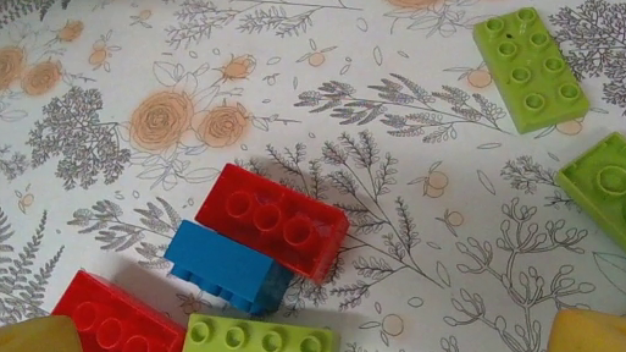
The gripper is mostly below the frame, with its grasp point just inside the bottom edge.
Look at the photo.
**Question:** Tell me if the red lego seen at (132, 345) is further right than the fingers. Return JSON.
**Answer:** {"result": false}

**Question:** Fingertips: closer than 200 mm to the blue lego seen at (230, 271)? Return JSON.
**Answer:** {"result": true}

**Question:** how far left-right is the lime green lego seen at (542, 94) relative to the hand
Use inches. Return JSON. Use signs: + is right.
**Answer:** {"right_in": 4.3}

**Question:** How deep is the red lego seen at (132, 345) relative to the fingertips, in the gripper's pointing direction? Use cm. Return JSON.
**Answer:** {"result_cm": 8.3}

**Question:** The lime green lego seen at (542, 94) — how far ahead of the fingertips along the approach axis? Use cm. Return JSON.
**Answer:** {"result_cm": 14.3}

